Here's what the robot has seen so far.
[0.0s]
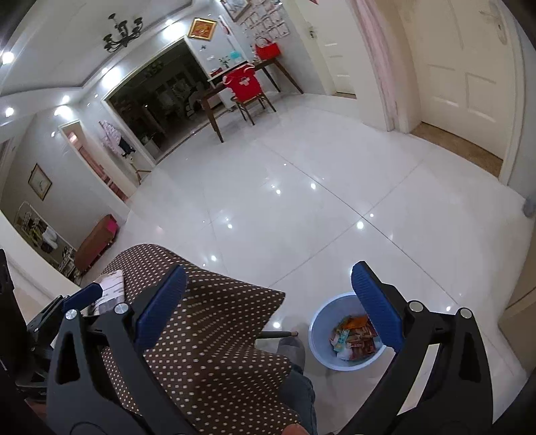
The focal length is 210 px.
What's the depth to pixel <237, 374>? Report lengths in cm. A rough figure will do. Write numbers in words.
Nineteen centimetres
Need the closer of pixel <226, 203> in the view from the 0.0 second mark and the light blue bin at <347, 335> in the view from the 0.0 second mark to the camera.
The light blue bin at <347, 335> in the view from the 0.0 second mark
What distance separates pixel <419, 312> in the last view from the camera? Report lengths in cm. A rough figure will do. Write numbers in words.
Six centimetres
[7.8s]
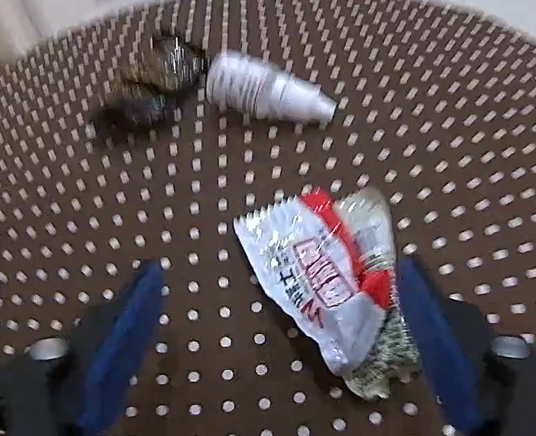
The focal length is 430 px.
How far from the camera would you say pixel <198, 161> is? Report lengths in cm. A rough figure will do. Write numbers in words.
Twenty centimetres
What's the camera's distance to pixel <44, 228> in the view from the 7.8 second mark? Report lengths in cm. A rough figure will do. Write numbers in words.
Nineteen centimetres
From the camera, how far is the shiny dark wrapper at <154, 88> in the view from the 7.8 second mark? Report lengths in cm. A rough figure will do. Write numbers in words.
Twenty-one centimetres
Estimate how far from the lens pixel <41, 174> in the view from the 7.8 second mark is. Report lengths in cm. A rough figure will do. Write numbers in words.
Twenty-one centimetres
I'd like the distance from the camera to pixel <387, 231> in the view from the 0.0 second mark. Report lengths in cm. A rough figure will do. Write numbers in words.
Ninety-three centimetres
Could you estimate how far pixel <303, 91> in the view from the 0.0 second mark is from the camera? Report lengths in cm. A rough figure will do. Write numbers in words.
Two hundred ninety-four centimetres
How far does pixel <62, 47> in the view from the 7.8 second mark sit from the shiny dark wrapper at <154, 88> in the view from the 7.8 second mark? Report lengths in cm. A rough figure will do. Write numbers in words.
Twelve centimetres
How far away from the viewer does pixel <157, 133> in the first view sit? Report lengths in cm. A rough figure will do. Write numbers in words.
Four hundred seventy-three centimetres
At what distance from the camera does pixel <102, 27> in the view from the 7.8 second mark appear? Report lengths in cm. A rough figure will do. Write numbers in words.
Twenty-seven centimetres
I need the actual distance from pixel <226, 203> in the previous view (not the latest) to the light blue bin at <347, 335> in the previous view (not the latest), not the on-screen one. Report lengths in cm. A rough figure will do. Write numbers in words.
One hundred forty-one centimetres
